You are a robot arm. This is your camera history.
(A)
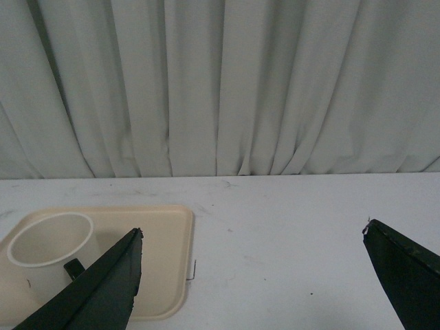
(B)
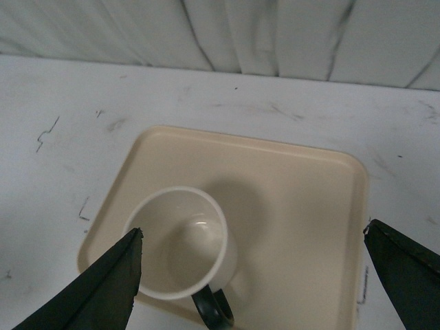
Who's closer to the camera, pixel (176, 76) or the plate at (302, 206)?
That's the plate at (302, 206).
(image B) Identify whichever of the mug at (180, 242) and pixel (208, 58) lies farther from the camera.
Pixel (208, 58) sits farther back.
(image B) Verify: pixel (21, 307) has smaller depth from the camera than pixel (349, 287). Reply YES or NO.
NO
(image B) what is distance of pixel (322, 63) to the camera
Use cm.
The camera is 34.7 cm from pixel (322, 63).
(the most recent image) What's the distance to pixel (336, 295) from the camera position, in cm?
Roughly 25.8 cm from the viewpoint.
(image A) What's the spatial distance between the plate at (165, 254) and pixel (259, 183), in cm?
Roughly 26.0 cm.
